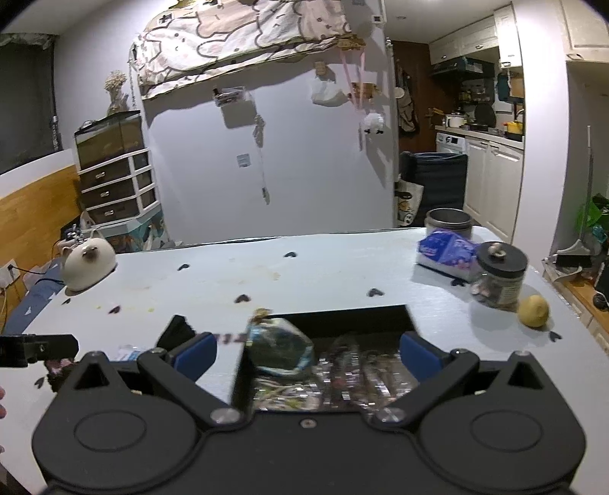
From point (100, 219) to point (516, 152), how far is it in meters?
2.535

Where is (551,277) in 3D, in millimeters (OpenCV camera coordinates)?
(1420, 73, 1215)

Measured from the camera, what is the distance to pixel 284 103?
105.7 centimetres

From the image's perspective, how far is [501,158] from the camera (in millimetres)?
1687

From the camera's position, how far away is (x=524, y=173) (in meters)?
1.430

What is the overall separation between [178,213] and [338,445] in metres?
1.453

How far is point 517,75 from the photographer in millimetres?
1277

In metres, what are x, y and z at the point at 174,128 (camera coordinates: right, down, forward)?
(-0.631, -0.629, 1.097)

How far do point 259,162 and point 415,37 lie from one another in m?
2.669

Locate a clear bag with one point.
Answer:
[279,348]

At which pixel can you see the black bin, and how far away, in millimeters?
[342,316], 344 millimeters

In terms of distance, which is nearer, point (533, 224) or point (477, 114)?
point (533, 224)

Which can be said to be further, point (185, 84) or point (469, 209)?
point (469, 209)

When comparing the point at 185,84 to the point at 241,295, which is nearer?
the point at 241,295

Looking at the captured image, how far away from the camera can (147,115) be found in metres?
1.048

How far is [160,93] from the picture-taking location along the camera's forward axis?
3.178ft

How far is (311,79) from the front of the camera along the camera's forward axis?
3.275ft

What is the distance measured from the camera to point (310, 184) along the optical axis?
48.75 inches

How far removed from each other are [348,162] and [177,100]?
2.752 ft
